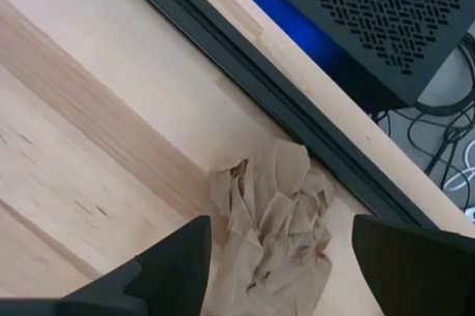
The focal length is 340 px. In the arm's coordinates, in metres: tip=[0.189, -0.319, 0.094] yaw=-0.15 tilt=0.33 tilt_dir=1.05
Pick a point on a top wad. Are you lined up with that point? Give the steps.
Top wad: at (270, 225)
Where the gripper would land: (255, 198)
Error right in the picture ≈ 0.007 m
Error up in the picture ≈ -0.014 m
Picture right, in the arm's axes = (cos(yaw), sin(yaw)) = (cos(-0.15), sin(-0.15)) = (0.989, -0.149)
Picture up, in the arm's axes = (-sin(yaw), cos(yaw)) = (0.149, 0.989)
Move = error right × picture right + error up × picture up = 0.007 × (0.989, -0.149) + (-0.014) × (0.149, 0.989) = (0.005, -0.015) m
Target = tip + move = (0.189, -0.319) + (0.005, -0.015) = (0.194, -0.334) m
Distance to move = √(0.005² + (-0.015)²) = 0.016 m
Lined up (within 0.02 m)? 0.016 < 0.02, so yes
